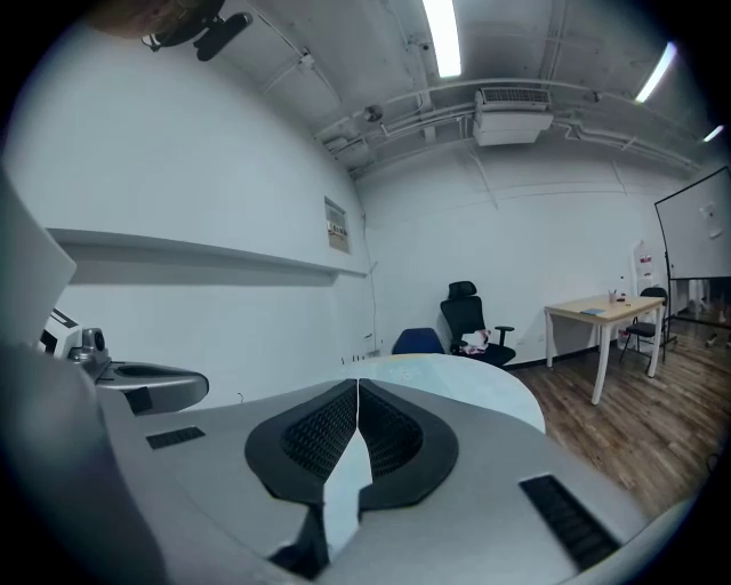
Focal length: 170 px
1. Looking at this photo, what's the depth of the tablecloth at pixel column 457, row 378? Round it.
~0.62 meters
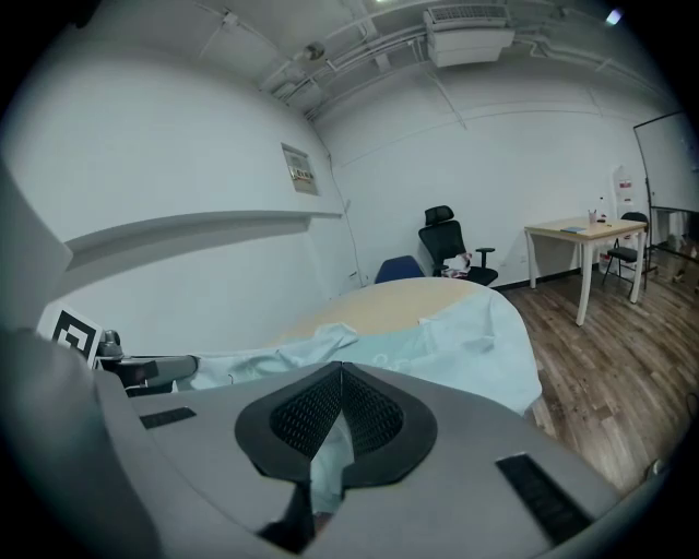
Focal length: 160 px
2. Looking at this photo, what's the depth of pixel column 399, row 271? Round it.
~1.29 meters
